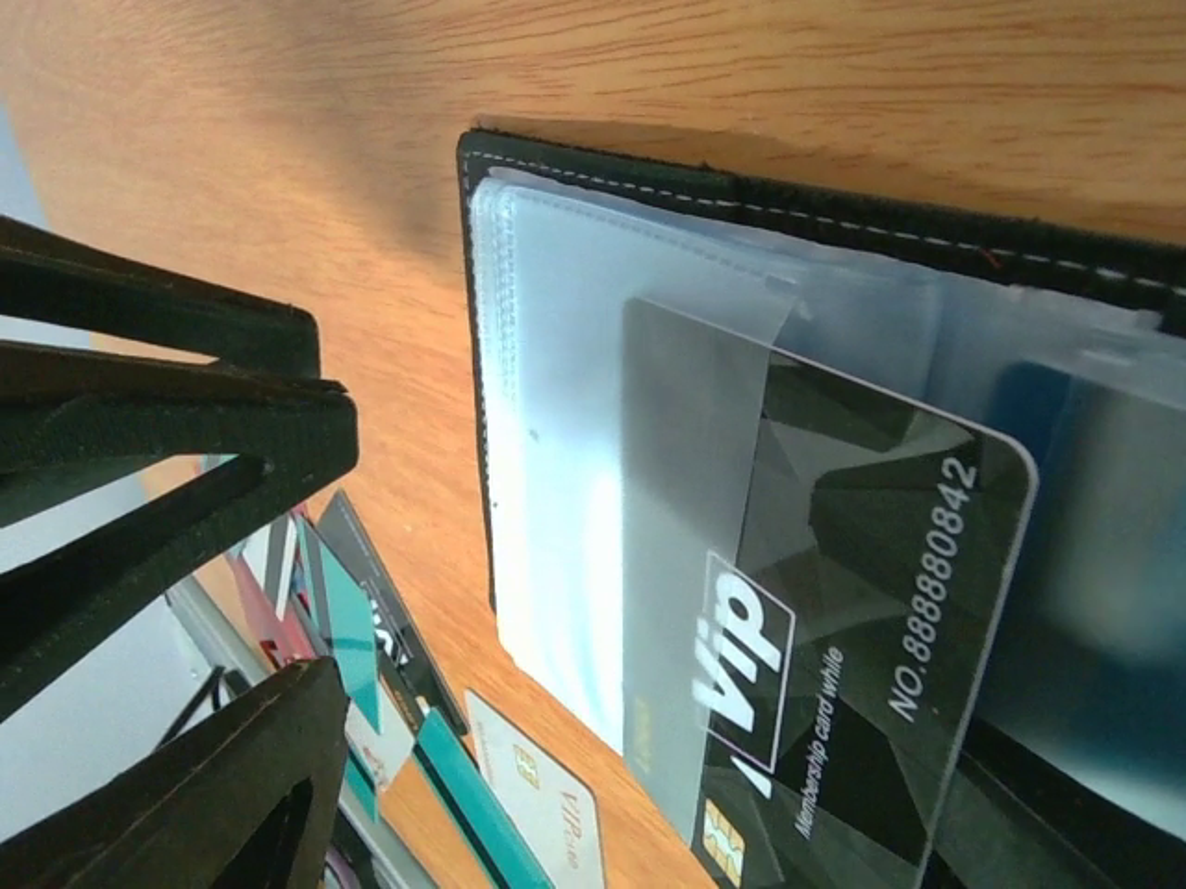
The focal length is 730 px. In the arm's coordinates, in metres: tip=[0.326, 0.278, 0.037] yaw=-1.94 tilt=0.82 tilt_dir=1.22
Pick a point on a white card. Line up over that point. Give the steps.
White card: at (542, 795)
Going straight down, the gripper lands at: (663, 647)
Offset right in the image ≈ -0.053 m
Offset up in the image ≈ -0.099 m
Image right, in the arm's axes = (cos(yaw), sin(yaw)) = (cos(-1.94), sin(-1.94)) = (-0.361, -0.933)
Image up, in the arm's axes = (-sin(yaw), cos(yaw)) = (0.933, -0.361)
Move = offset right × image right + offset up × image up = -0.053 × (-0.361, -0.933) + (-0.099) × (0.933, -0.361) = (-0.073, 0.085) m
Target = tip + move = (0.326, 0.278) + (-0.073, 0.085) = (0.253, 0.363) m
Length of the move = √((-0.073)² + 0.085²) = 0.112 m
Already lined up (within 0.02 m)? 0.112 ≥ 0.02, so no
